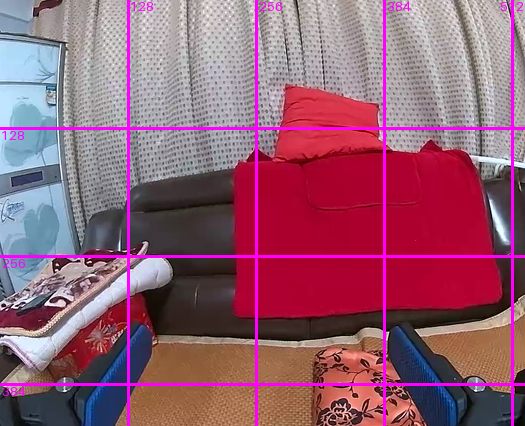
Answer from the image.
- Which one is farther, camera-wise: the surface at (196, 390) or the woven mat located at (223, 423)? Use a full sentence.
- Of the surface at (196, 390) and the woven mat located at (223, 423), the one sitting further away is the surface at (196, 390).
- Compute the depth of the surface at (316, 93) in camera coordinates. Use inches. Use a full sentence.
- Relative to the camera, the surface at (316, 93) sits at a depth of 42.1 inches.
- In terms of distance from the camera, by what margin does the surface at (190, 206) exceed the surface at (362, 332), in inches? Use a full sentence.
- How much farther the surface at (190, 206) is than the surface at (362, 332) from the camera: 13.7 inches.
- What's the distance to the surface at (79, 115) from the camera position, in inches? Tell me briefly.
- The surface at (79, 115) sits 43.9 inches from the camera.
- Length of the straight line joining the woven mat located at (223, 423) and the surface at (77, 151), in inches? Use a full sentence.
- distance from the woven mat located at (223, 423) to the surface at (77, 151) is roughly 52.7 inches
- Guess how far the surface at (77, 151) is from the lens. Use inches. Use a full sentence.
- The surface at (77, 151) lies at roughly 45.6 inches from the camera.
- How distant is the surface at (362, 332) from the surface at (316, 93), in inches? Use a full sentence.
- The distance from the surface at (316, 93) to the surface at (362, 332) is 35.7 inches.
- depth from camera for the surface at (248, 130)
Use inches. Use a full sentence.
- In camera coordinates, the surface at (248, 130) has a depth of 43.2 inches.
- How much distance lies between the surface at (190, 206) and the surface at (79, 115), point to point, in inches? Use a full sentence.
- The segment joining the surface at (190, 206) and the surface at (79, 115) has a length of 31.6 inches.
